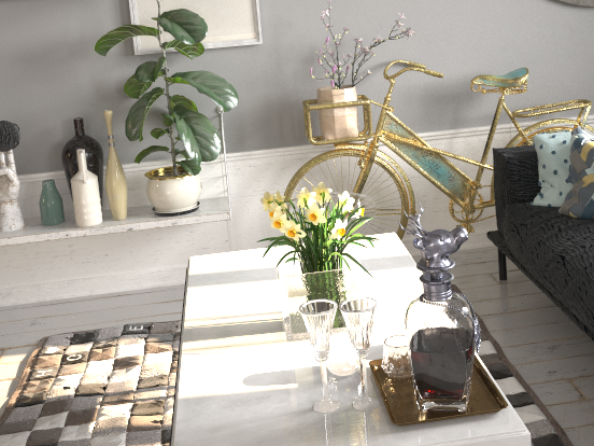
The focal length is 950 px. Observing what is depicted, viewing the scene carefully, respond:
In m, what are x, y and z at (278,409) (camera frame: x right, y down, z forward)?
(-0.04, 0.40, 2.14)

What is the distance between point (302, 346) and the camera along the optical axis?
8.06 ft

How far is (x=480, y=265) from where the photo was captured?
4.44m

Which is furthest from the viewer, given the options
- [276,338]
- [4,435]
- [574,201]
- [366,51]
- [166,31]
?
[366,51]

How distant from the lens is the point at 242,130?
4464 mm

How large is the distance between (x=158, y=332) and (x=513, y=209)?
5.01ft

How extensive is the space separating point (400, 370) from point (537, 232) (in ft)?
5.32

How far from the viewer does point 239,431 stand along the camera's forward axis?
6.79ft

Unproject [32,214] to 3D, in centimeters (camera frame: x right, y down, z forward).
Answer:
(-120, -5, 449)

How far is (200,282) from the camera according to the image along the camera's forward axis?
9.85ft

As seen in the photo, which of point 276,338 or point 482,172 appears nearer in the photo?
point 276,338

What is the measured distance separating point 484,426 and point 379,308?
0.71 m

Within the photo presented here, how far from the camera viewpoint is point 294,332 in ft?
8.13

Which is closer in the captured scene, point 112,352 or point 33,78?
point 112,352

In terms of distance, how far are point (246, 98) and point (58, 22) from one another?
0.91m

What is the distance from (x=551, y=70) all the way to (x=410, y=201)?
95cm

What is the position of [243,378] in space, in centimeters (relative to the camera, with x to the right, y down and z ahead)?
(-12, 36, 231)

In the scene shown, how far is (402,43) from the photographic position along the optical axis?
14.5ft

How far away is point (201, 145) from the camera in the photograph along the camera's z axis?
4130mm

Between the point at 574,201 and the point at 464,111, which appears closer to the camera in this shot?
the point at 574,201

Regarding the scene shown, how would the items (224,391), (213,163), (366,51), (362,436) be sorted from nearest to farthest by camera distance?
(362,436) → (224,391) → (366,51) → (213,163)

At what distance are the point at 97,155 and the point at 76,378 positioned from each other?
3.52ft

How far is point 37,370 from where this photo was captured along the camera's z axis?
12.3 feet
